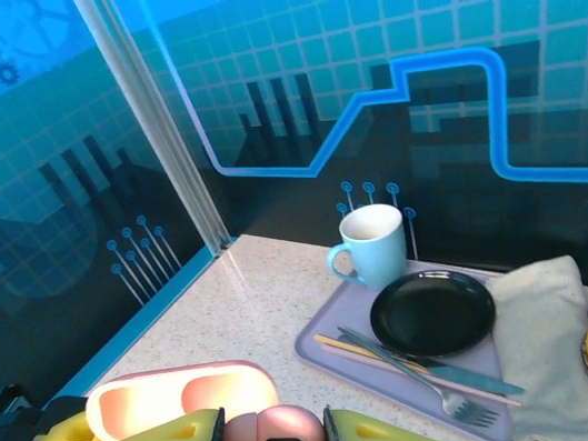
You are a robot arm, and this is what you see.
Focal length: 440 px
the blue mug at [371, 244] vs the case at [179, 403], which is further away

The blue mug

How do the grey napkin at [545, 356] and the lilac tray at [346, 312] compare, which is closer to the camera?

The grey napkin

Distance of the black plate at [434, 312] from the lens? No need to be exact.

Approx. 556 millimetres

the blue mug at [371, 244] how wide
No need to be exact.

Approx. 98 millimetres

Would the black plate at [434, 312] go between two walls 200 millimetres apart? Write 1 for yes and 0 for no.

1

